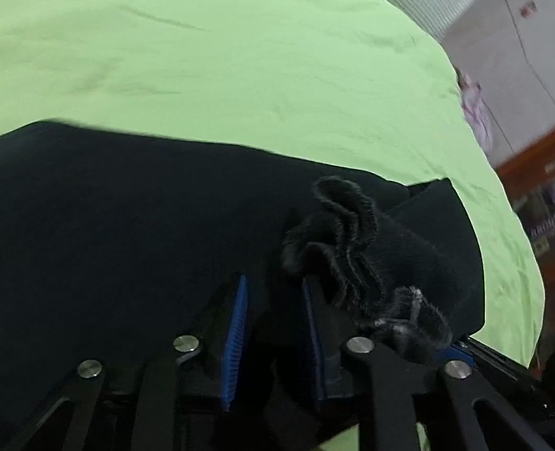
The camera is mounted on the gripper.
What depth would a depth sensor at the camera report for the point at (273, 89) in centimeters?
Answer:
20.1 centimeters
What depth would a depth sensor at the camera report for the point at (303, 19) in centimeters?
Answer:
25.8 centimeters
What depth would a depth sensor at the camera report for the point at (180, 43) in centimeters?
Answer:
16.9 centimeters
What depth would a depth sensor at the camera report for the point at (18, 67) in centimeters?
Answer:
10.9 centimeters
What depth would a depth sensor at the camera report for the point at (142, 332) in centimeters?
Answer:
11.0 centimeters
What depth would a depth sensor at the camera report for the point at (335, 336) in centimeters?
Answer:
8.6 centimeters
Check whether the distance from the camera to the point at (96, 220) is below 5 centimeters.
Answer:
No
